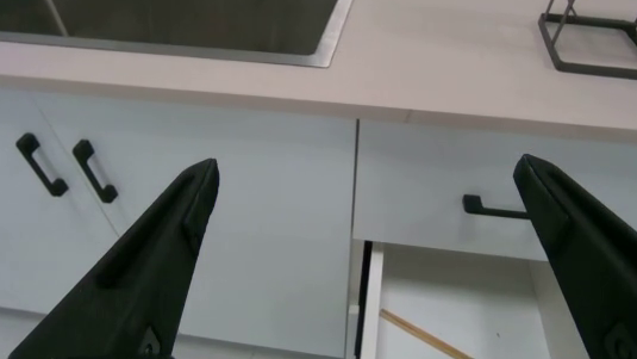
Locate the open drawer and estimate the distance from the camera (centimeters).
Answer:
(485,295), 69.2 centimeters

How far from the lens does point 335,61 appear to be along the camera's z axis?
47.1cm

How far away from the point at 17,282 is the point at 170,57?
683mm

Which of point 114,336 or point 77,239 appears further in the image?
point 77,239

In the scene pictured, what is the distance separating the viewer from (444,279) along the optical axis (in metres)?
0.72

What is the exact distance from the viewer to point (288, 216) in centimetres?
55.7

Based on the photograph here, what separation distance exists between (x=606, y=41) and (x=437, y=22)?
22.3 centimetres

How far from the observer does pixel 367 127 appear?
433 mm

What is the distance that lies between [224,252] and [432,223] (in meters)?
0.34

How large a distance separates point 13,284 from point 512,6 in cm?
109.8

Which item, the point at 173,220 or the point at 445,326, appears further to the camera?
the point at 445,326

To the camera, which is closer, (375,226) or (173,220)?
(173,220)

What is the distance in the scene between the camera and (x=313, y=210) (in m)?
0.54

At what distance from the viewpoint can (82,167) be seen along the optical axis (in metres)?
0.53

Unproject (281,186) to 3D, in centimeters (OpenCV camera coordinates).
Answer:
(-4.8, 1.0, 51.9)

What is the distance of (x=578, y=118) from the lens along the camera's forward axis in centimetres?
37.8

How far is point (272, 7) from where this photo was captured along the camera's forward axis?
80.8 cm

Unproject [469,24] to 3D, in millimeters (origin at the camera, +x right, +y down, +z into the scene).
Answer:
(218, -222, 559)
